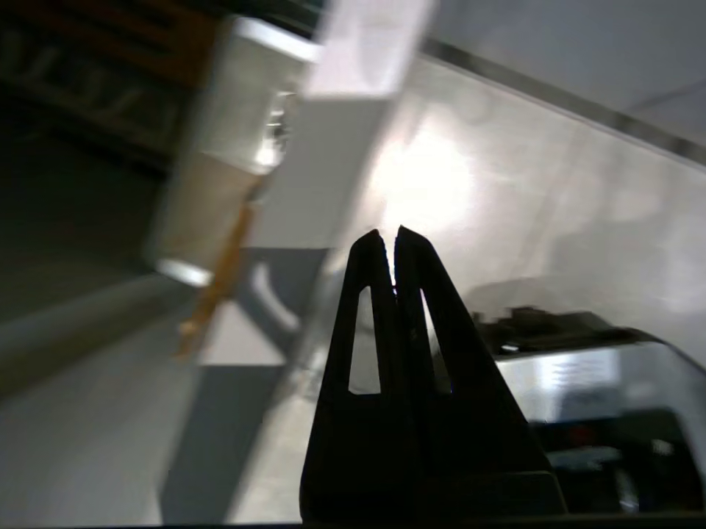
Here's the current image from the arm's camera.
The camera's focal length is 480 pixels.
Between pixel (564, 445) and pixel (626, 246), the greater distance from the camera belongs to pixel (626, 246).
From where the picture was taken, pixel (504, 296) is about 90.8 centimetres away.
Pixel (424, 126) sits 87.3 centimetres from the camera.
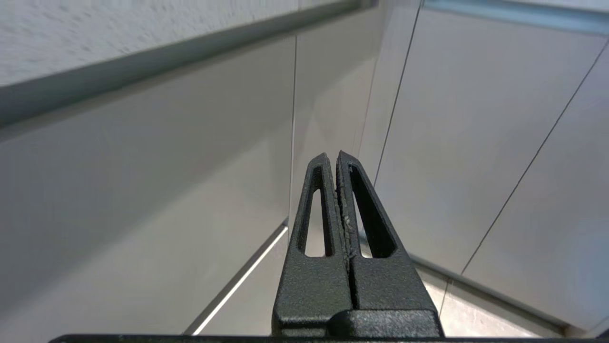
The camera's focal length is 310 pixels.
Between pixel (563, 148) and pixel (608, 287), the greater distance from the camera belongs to pixel (608, 287).
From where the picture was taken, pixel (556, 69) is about 55.7 centimetres away.
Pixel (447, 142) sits 73.2 centimetres from the camera.
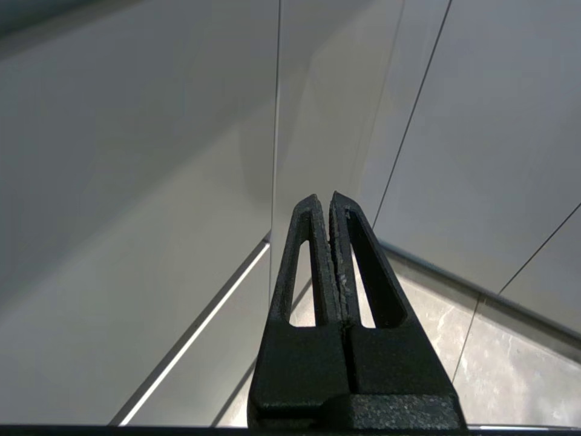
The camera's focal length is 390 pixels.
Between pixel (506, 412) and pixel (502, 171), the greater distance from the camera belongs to pixel (506, 412).
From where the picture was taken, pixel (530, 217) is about 73.4 centimetres away.
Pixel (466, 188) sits 76.1 centimetres from the camera.
